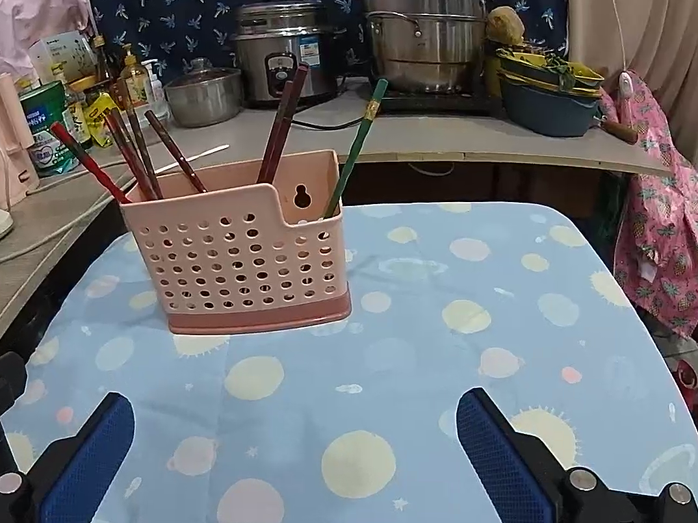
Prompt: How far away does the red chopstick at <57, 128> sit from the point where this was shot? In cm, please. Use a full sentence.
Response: The z-distance from the camera to the red chopstick at <57, 128> is 24.8 centimeters.

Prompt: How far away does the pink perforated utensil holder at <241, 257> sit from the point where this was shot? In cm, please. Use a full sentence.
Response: The z-distance from the camera to the pink perforated utensil holder at <241, 257> is 33.7 centimeters.

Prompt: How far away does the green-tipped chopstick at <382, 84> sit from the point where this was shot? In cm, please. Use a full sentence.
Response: The z-distance from the camera to the green-tipped chopstick at <382, 84> is 30.6 centimeters.

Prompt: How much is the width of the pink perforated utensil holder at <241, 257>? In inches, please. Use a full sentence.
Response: The width of the pink perforated utensil holder at <241, 257> is 7.0 inches.

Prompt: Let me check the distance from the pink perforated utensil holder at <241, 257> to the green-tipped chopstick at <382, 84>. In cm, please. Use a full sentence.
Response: The distance separating the pink perforated utensil holder at <241, 257> and the green-tipped chopstick at <382, 84> is roughly 19.1 centimeters.

